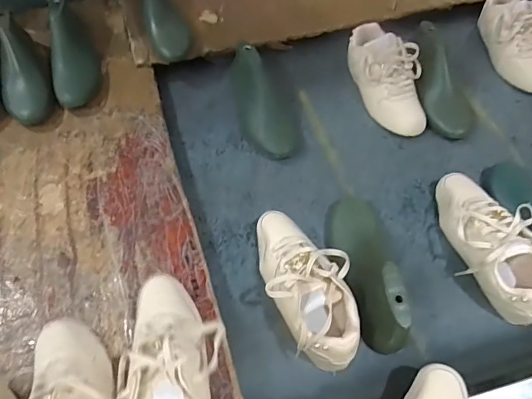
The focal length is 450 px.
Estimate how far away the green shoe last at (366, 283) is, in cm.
67.2
